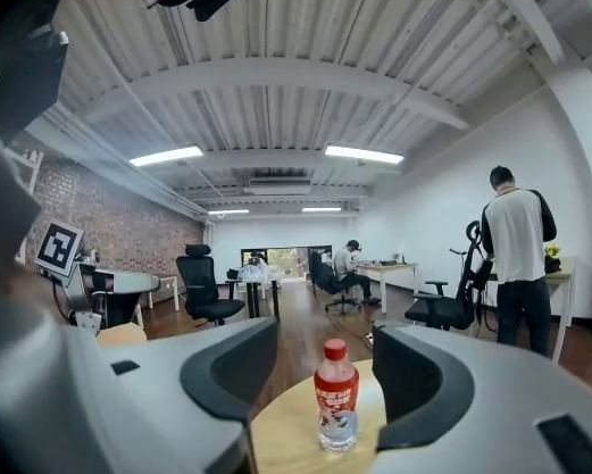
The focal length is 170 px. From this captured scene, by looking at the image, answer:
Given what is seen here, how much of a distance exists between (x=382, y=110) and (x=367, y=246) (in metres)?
3.923

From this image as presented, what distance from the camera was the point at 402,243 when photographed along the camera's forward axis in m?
3.366

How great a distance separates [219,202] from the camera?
5229 millimetres

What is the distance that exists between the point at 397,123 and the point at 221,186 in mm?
4200

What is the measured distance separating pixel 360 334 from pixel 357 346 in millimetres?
262

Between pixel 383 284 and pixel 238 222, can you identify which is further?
pixel 238 222

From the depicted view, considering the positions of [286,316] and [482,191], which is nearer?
[482,191]

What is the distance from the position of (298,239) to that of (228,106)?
412.0 centimetres

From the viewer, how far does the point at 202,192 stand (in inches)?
171.39

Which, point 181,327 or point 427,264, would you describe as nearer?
point 181,327

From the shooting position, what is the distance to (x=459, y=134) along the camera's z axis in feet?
5.220

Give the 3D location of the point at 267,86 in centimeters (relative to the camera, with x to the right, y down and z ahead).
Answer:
(-39.0, -172.0, 163.6)

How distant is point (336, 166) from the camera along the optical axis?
123.35 inches

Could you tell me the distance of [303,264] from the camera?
5.677 m

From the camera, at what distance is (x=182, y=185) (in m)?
4.114

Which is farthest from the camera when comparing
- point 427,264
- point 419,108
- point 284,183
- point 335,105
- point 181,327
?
point 284,183

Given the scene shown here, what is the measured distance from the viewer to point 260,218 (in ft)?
17.995

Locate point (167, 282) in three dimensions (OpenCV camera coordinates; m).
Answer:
(-3.233, 1.105, 3.843)

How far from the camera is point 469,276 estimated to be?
2.850 feet

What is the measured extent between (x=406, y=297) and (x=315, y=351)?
93.47 inches

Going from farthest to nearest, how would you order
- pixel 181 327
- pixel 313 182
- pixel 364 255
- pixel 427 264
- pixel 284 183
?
pixel 364 255 > pixel 313 182 > pixel 284 183 > pixel 427 264 > pixel 181 327

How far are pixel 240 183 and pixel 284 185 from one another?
127.7 centimetres

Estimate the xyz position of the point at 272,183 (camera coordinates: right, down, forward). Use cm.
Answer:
(-54.3, -117.5, 374.3)
